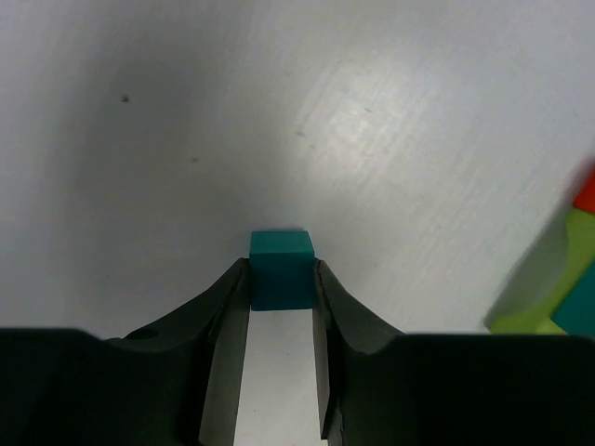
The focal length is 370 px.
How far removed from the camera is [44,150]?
143 mm

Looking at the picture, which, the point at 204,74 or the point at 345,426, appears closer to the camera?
the point at 345,426

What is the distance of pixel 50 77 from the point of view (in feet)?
0.443

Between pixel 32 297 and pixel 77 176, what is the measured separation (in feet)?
0.208

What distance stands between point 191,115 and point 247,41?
1.41 inches

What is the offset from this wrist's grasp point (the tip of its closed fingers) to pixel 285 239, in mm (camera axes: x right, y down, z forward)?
(1, -12, 3)

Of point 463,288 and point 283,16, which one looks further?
point 463,288

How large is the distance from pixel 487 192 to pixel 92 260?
18.2 centimetres

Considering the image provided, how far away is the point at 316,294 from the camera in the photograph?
0.116 m

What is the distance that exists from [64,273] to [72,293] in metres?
0.010

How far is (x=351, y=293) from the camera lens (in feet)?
0.585

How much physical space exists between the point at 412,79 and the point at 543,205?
0.090 meters

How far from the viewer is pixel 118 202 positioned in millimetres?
153

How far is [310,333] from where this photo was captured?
0.184m

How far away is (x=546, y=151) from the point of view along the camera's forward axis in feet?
0.535

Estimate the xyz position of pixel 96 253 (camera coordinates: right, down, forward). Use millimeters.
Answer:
(-89, 11, 160)

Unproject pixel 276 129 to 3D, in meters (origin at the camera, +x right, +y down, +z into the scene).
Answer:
(-0.009, -0.041, 0.149)

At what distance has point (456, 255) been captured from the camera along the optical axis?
0.579 feet

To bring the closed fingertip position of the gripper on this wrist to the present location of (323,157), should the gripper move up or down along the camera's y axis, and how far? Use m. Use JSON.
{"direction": "up", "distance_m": 0.047}

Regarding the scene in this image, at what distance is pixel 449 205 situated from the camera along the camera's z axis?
16.7 cm

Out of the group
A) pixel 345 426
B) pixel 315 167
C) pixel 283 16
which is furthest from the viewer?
pixel 315 167

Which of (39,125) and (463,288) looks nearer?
(39,125)

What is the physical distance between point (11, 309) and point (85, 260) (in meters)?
0.044

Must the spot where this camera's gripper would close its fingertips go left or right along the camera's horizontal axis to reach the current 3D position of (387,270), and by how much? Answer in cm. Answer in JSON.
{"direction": "right", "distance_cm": 5.0}

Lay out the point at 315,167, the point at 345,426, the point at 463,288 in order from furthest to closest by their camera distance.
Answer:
the point at 463,288
the point at 315,167
the point at 345,426

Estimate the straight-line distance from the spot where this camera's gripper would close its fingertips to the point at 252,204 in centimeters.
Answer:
3.1

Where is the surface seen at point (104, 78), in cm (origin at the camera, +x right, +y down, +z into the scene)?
(-7.3, -5.7, 13.7)
